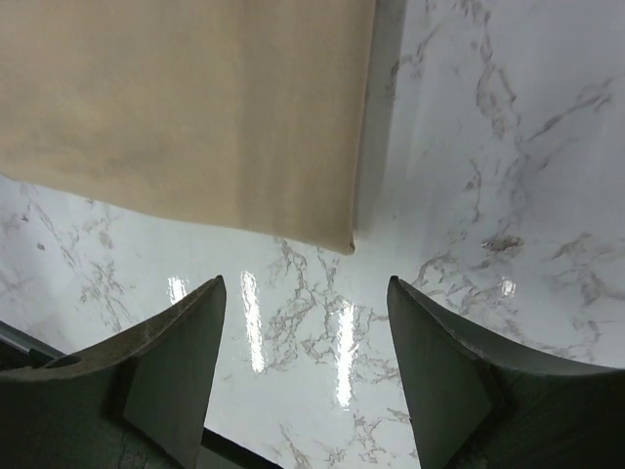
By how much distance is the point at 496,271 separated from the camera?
149 millimetres

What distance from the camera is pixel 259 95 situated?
0.155m

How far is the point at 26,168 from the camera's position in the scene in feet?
0.728

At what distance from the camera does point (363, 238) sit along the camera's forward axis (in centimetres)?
17.0

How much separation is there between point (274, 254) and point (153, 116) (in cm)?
8.8

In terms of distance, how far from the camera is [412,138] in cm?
14.1

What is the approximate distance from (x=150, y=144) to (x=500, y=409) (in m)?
0.178

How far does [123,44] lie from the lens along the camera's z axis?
18.0 centimetres

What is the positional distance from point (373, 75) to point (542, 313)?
0.367 ft

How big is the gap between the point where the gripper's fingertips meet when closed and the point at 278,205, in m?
0.039

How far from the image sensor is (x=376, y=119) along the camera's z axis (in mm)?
144

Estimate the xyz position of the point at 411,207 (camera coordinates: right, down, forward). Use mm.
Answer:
(41, -11, 154)

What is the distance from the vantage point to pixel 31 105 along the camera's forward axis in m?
0.208

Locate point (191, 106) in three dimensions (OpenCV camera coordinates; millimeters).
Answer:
(-53, -58, 171)

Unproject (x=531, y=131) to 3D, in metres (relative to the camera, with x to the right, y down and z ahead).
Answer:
(0.072, -0.034, 0.124)

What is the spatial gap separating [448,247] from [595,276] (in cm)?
5.0

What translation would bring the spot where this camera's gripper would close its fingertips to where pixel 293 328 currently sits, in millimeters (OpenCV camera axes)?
(-8, 32, 68)

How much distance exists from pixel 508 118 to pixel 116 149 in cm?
17.8

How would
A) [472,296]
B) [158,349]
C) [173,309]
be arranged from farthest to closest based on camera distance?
[472,296] → [173,309] → [158,349]

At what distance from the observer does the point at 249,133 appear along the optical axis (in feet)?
0.524

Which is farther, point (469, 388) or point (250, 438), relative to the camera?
point (250, 438)

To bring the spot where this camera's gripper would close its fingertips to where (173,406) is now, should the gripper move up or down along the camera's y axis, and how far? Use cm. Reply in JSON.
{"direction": "down", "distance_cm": 2.1}

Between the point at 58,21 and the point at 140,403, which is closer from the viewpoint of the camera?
the point at 140,403

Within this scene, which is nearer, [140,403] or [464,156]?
[140,403]

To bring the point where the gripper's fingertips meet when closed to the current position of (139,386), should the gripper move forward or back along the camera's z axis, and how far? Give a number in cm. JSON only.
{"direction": "back", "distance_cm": 7.4}

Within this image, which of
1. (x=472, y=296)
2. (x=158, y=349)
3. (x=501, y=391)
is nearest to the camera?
(x=501, y=391)

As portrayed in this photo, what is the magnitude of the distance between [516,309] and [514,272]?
1.7 cm
